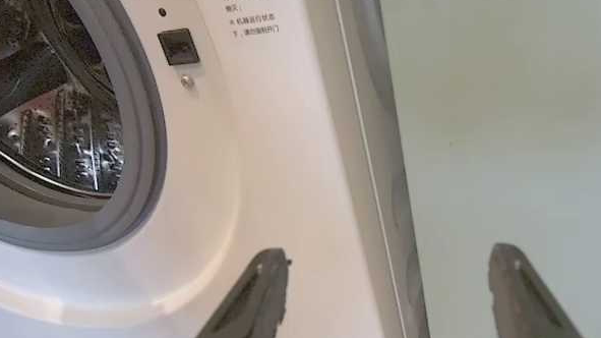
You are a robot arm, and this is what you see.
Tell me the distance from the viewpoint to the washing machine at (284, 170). approx. 33.6 centimeters
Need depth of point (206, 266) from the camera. approx. 43.3 centimeters
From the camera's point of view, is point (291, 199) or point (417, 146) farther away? point (291, 199)
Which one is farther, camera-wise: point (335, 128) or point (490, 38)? point (335, 128)
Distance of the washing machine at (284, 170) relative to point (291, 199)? approx. 2.4 centimeters
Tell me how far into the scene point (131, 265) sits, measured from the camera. approx. 47.5 centimeters
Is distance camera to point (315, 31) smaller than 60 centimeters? yes
